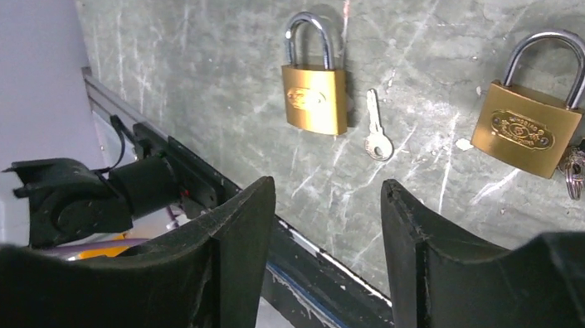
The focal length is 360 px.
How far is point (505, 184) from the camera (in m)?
0.174
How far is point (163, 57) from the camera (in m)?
0.377
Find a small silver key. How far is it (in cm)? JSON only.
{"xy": [581, 154], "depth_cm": 14.6}
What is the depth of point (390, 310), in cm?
25.6
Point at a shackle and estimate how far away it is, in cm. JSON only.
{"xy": [564, 36], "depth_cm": 13.2}
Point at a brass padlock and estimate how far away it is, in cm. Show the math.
Pixel: (528, 121)
Endpoints: (508, 163), (566, 31)
Size in pixels = sqrt((566 - 508)^2 + (163 - 31)^2) = 144 px
Actual size: about 5.7 cm
Distance = focal length * actual size / size in pixels = 360 * 5.7 / 144 = 14.2 cm
